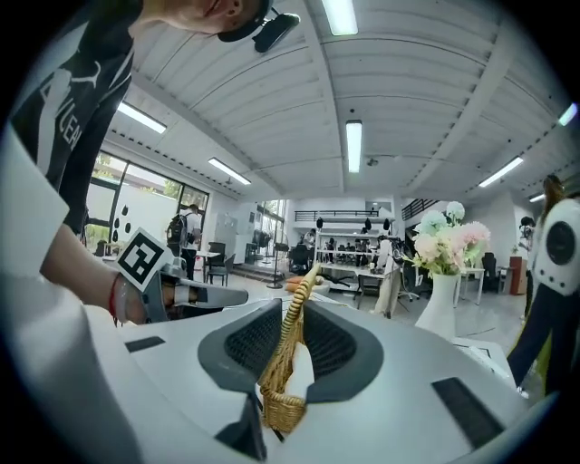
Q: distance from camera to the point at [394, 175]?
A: Approx. 272 centimeters
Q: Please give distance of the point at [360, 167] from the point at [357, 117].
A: Approx. 136 centimeters
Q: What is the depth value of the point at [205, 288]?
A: Approx. 17 centimeters
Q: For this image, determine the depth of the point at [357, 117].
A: Approx. 152 centimeters
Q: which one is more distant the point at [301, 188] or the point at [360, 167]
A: The point at [301, 188]
